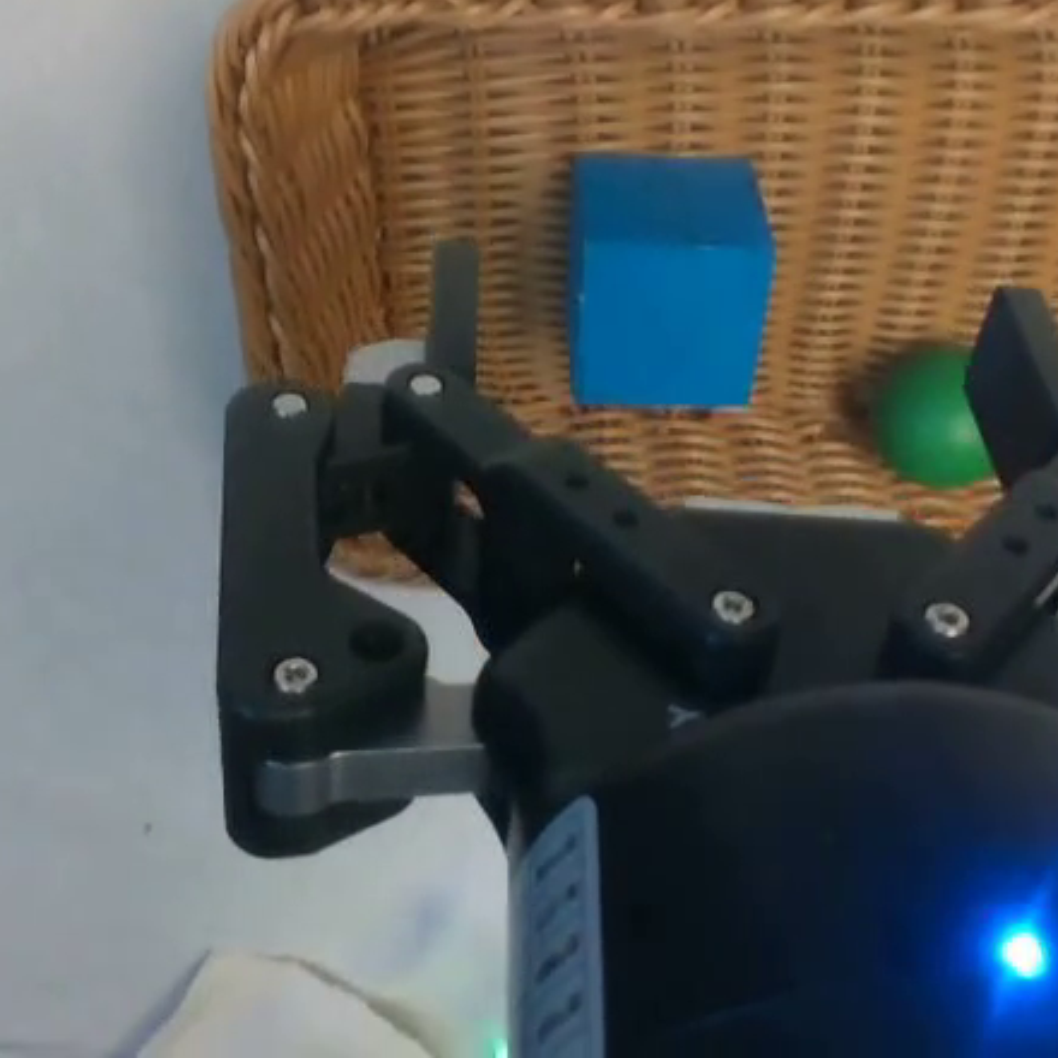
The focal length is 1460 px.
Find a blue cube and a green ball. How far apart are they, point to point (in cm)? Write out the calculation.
Blue cube: at (672, 229), depth ≈ 36.8 cm
Green ball: at (926, 431), depth ≈ 42.7 cm
Difference in the image plane ≈ 9.2 cm
Depth difference = 42.7 − 36.8 = 5.9 cm
Distance = √(difference in the image plane² + depth difference²) = √(9.2² + 5.9²) = 10.9 cm
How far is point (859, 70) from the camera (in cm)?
39.7
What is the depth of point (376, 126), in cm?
40.1
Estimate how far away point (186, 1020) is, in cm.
68.5
